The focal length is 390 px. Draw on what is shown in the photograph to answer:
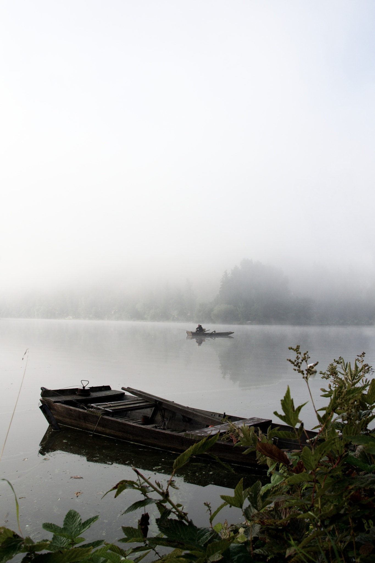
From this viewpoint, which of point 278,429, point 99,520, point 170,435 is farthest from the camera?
point 170,435

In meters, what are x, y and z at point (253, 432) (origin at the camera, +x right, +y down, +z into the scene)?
(0.30, 0.69, 1.80)

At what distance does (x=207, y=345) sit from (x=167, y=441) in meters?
38.7

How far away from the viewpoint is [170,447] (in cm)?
871

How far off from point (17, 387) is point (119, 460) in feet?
35.0

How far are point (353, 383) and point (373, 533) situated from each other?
24.4 inches

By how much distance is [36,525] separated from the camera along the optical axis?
5836 mm

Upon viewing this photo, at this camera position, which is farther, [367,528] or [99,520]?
[99,520]

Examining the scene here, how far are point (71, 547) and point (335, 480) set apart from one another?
987 millimetres

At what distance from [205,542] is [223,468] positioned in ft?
25.1

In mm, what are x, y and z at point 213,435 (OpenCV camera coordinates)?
(79, 463, 1177)

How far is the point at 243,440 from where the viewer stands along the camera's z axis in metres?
1.81

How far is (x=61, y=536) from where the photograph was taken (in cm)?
144

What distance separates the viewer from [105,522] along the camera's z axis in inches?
233

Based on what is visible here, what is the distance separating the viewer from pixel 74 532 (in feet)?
4.72

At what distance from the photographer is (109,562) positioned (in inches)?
54.1

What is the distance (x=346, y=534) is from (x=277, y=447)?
319 millimetres

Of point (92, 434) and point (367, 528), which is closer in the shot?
point (367, 528)

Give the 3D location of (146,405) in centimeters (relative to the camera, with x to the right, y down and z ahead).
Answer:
(-119, 360, 1137)

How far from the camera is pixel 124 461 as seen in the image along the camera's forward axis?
342 inches

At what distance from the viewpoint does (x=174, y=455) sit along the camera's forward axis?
8.64 metres

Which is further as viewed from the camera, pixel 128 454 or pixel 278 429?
pixel 128 454

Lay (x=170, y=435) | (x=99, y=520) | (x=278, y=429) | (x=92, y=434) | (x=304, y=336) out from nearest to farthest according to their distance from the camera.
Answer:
(x=278, y=429) → (x=99, y=520) → (x=170, y=435) → (x=92, y=434) → (x=304, y=336)
